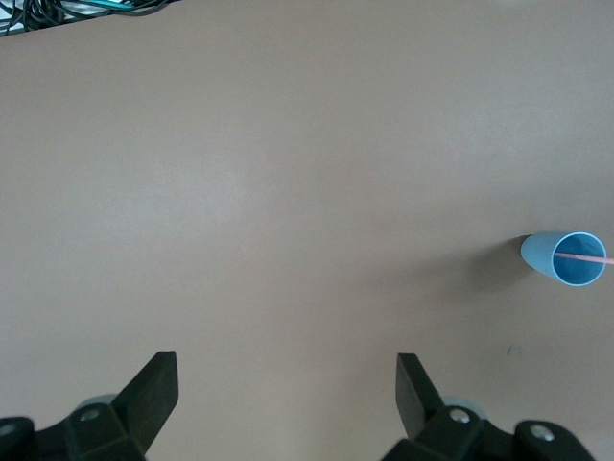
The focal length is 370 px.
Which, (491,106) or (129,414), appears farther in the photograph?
(491,106)

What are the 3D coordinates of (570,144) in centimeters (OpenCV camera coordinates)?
(43.2, -14.9, 61.1)

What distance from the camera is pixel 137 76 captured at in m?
0.615

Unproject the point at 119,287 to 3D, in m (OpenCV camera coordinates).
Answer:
(-0.333, 0.093, 0.647)

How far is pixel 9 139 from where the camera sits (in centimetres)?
62.8

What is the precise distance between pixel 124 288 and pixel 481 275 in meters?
0.618

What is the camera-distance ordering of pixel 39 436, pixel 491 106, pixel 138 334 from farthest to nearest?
pixel 138 334 > pixel 491 106 > pixel 39 436

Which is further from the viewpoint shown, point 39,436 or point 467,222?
point 467,222

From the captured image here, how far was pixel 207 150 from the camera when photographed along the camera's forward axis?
623 millimetres

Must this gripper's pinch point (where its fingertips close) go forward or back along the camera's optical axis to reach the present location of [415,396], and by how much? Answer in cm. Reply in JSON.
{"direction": "back", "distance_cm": 4.4}

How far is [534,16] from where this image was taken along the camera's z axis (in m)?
0.595

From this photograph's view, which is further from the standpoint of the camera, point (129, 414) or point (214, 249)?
point (214, 249)

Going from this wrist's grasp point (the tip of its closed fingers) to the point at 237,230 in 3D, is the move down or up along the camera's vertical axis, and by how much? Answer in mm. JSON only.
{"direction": "up", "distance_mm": 70}

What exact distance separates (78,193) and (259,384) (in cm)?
45.7

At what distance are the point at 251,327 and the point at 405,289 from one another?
274 millimetres

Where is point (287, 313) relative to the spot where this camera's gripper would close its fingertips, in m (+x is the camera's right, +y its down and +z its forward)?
(-0.029, 0.074, 0.481)

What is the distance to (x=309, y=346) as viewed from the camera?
2.133 feet

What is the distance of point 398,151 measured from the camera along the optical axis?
2.026 feet

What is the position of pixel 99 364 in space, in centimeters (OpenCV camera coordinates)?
(-37.7, 23.2, 66.0)

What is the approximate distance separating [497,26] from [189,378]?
2.595 ft

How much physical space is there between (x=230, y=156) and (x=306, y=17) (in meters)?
0.256

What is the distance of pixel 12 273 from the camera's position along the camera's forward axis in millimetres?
648

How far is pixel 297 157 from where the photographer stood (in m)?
0.621

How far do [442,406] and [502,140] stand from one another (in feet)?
1.996

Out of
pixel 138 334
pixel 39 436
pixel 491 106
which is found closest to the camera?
pixel 39 436

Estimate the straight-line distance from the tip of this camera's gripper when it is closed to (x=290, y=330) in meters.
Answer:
0.496

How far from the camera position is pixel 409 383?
129 millimetres
